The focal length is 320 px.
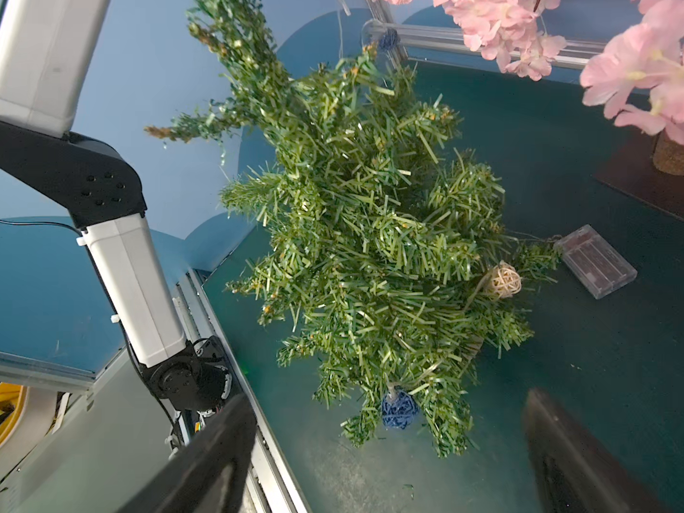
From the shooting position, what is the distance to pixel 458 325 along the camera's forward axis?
0.228 metres

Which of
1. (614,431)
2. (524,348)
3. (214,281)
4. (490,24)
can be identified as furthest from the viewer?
(214,281)

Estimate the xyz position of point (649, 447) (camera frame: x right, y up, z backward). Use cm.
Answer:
(29.5, -17.1, -28.5)

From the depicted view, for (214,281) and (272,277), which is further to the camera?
(214,281)

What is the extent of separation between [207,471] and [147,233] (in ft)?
1.322

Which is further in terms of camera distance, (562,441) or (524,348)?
(524,348)

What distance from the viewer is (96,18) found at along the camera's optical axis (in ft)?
0.943

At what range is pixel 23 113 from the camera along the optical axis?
0.300 m

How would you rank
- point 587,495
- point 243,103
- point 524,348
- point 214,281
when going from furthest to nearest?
point 214,281 > point 524,348 > point 243,103 > point 587,495

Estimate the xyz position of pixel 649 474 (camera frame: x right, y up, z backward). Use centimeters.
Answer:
(28.7, -19.0, -27.9)

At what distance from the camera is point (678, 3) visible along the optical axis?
130mm

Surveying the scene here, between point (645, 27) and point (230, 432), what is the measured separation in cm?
23.6

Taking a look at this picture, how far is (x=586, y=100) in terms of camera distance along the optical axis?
155mm

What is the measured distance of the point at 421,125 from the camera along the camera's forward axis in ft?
0.579

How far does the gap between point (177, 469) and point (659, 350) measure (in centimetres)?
44.2

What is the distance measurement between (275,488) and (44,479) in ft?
1.801

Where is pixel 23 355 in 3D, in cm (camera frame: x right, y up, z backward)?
(-61.1, -17.7, -72.2)

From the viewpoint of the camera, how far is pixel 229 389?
1.888 feet

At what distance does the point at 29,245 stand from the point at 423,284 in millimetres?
732

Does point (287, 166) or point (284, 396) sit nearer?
point (287, 166)

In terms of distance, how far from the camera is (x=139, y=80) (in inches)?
23.57

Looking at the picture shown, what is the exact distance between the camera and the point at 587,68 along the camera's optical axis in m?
0.149

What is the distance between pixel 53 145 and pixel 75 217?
0.078m
